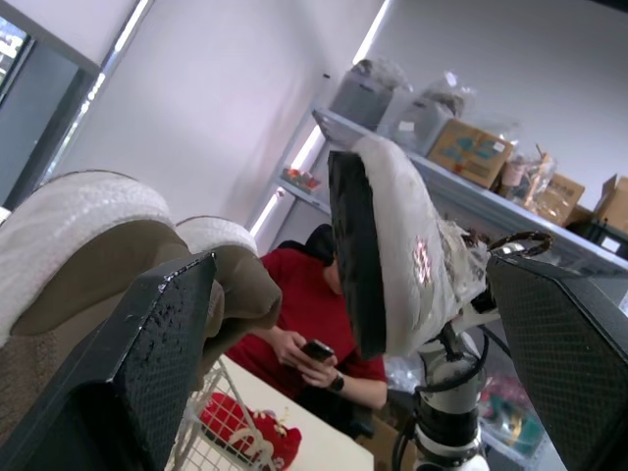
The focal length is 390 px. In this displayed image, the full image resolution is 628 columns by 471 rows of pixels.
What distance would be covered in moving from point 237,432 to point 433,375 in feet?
0.972

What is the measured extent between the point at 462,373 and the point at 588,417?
296 mm

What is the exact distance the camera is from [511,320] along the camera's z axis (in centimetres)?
9.2

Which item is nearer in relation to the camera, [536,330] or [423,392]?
[536,330]

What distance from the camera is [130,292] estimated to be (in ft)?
0.234

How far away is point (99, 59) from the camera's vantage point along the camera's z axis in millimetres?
938

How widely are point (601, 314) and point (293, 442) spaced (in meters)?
0.541

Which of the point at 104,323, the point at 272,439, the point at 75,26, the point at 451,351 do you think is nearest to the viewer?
the point at 104,323

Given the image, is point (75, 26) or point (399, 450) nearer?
point (399, 450)

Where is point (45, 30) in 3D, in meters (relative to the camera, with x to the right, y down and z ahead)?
(-0.588, -0.440, 0.828)

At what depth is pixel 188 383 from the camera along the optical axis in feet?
0.275

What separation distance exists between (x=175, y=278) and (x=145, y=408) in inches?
0.95

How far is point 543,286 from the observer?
7.8 centimetres

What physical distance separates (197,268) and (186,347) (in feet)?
0.060

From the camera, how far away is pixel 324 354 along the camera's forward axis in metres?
0.990

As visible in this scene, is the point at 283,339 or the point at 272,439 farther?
the point at 283,339

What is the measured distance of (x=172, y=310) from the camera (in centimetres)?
7.5

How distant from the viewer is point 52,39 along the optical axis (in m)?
0.845

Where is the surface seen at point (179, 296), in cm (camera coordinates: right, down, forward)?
(-2.8, 1.3, 7.8)

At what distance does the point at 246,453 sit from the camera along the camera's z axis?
1.639 ft

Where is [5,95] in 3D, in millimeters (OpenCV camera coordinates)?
(-730, -324, 894)

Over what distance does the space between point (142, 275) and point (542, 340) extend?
82 mm

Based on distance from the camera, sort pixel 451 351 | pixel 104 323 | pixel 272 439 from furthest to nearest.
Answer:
pixel 272 439 → pixel 451 351 → pixel 104 323
